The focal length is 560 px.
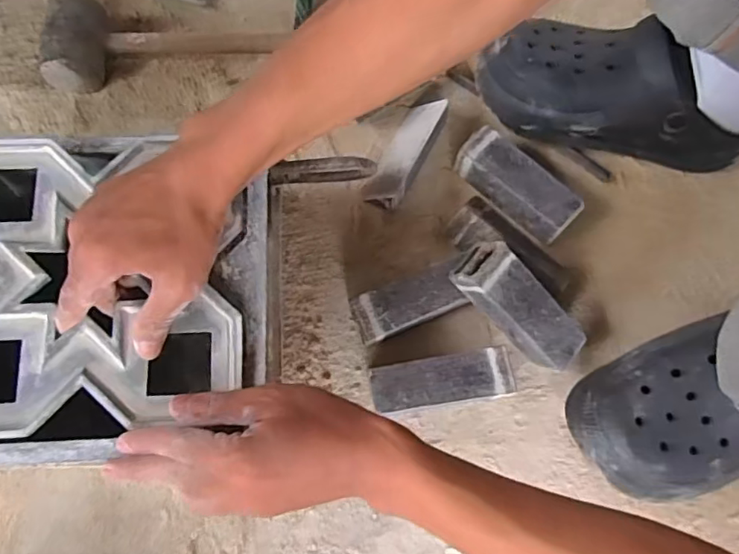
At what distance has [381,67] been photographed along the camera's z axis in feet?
1.019

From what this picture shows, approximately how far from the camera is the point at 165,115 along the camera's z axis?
562 millimetres

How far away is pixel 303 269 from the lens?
1.727ft

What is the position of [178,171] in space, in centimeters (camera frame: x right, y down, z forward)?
(-11.0, -6.0, 31.9)

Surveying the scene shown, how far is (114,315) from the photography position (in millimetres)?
357

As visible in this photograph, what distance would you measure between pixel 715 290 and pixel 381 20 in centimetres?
42.3

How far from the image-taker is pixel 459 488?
309 millimetres

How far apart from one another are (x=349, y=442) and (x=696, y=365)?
0.283m

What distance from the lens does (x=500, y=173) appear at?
512 mm

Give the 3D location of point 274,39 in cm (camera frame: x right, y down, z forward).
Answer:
(-9.6, -23.9, 56.4)

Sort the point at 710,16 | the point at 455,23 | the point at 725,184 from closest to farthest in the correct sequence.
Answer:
1. the point at 455,23
2. the point at 710,16
3. the point at 725,184

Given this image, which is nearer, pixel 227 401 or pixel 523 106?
pixel 227 401

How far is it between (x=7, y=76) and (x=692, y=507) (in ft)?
2.450

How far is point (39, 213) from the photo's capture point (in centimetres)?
37.4

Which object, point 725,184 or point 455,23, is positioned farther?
point 725,184

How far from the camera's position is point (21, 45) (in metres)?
0.575

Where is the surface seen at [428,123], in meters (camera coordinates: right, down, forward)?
(0.055, -0.142, 0.527)

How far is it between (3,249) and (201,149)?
6.38 inches

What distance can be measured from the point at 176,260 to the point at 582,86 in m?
0.389

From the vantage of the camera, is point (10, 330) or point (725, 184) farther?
point (725, 184)

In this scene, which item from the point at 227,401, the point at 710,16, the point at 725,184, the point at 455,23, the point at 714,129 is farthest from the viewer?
the point at 725,184

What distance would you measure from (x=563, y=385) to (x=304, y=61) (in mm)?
350

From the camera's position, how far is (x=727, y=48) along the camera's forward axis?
1.475 feet
